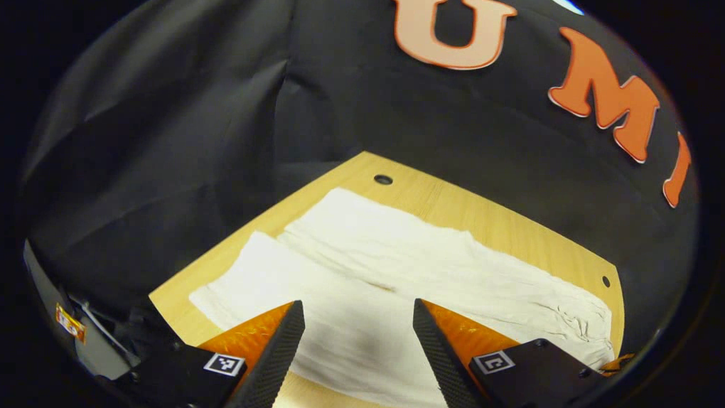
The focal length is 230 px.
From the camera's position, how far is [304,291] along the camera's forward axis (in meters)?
0.323

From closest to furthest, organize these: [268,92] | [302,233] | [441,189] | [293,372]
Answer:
[293,372]
[302,233]
[268,92]
[441,189]

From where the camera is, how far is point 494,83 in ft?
1.352

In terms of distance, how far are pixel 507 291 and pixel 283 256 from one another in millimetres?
455

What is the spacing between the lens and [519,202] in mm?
587

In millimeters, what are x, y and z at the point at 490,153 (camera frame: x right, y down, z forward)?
(359, -165, 552)

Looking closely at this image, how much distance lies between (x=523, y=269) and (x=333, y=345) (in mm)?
465

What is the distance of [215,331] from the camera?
22.9 cm

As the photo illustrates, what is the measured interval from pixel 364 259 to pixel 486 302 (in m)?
0.261

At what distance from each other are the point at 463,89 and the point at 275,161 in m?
0.613

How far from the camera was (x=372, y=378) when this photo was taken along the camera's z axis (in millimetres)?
220

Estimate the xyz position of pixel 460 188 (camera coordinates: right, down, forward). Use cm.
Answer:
(31.9, -5.9, 69.4)

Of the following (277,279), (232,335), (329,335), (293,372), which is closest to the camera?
(232,335)

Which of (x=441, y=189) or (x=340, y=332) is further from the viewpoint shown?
(x=441, y=189)

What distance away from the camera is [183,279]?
283mm

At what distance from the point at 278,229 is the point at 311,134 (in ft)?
1.449

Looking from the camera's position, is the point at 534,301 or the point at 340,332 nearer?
the point at 340,332

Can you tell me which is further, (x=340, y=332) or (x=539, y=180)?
(x=539, y=180)

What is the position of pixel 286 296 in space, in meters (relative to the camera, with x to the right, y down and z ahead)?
(-0.116, 0.161, 0.309)

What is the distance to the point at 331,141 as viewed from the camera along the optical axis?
743 mm

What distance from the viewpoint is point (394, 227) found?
0.499m

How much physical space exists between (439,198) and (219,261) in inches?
22.87

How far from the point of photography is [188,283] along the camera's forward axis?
0.282m
